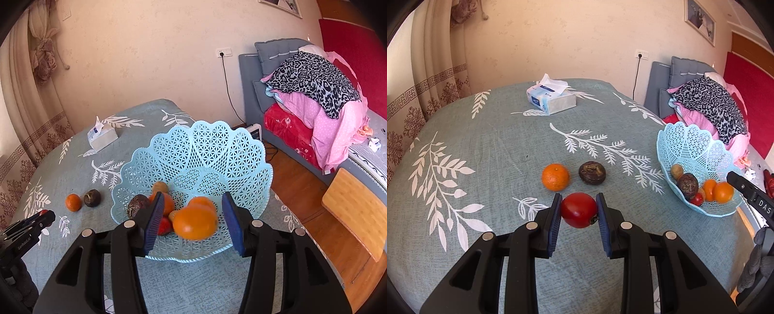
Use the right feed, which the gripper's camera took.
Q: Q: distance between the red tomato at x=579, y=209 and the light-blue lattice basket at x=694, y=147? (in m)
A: about 0.312 meters
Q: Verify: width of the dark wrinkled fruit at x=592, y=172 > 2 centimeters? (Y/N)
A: Y
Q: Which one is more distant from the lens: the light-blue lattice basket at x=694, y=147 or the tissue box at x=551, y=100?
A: the tissue box
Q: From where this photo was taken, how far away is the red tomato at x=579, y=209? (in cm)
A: about 10.4 centimeters
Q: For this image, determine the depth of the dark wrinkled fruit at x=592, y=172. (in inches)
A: about 8.4 inches
